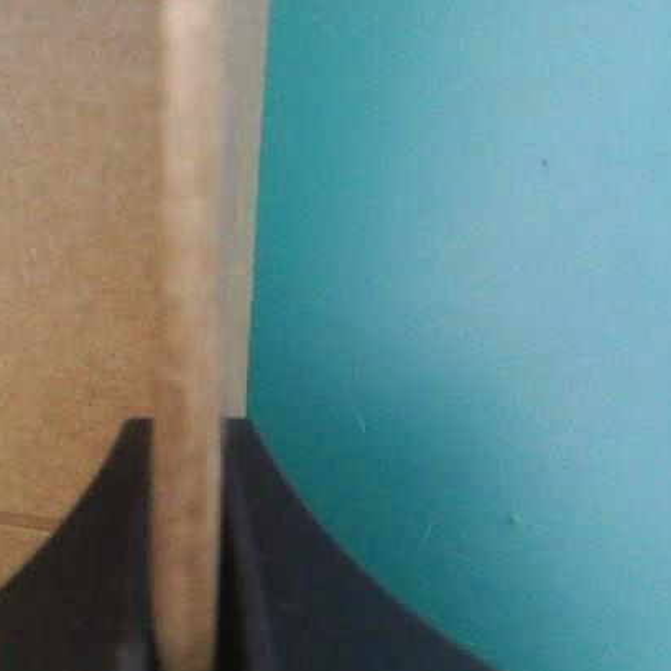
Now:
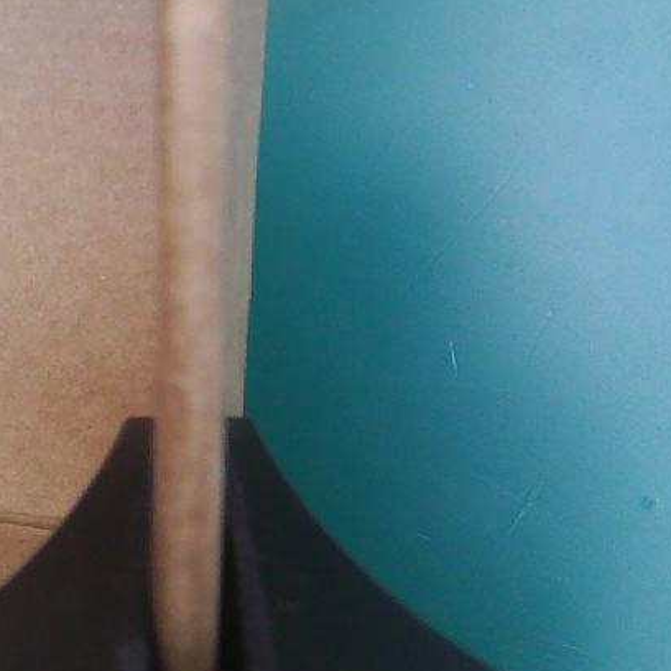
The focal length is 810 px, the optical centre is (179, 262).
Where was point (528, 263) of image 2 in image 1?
[407, 348]
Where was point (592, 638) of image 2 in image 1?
[481, 628]
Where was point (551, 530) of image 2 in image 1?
[442, 545]
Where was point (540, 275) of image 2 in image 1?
[415, 355]
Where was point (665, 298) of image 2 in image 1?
[501, 364]
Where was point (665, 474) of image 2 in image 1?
[516, 492]
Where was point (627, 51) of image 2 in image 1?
[456, 200]
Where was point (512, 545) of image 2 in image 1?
[415, 560]
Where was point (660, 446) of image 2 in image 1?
[510, 472]
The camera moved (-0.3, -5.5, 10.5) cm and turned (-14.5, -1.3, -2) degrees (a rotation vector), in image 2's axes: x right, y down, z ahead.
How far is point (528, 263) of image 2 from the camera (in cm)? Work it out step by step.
Match in image 1: (407, 348)
Lens distortion: small
Corrected for the turn = (407, 348) rotated by (14.5, 1.3, 2) degrees = (428, 150)
Disparity in y = 150 − 263 = -113 px
Pixels from centre = 150 − 262 = -112 px
Depth = (focal length × move down − pixels from centre × move ahead) ÷ disparity = (810 × (-5.5) − (-112) × 10.5) ÷ (-113) = (-4455 − (-1176)) ÷ (-113) = -3279 ÷ (-113) = 29.0 cm
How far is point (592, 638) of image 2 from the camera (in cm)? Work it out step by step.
Match in image 1: (481, 628)
Lens distortion: small
Corrected for the turn = (481, 628) rotated by (14.5, 1.3, 2) degrees = (469, 414)
Disparity in y = 414 − 638 = -224 px
Pixels from centre = 414 − 262 = 152 px
Depth = (focal length × move down − pixels from centre × move ahead) ÷ disparity = (810 × (-5.5) − 152 × 10.5) ÷ (-224) = (-4455 − 1596) ÷ (-224) = -6051 ÷ (-224) = 27.0 cm
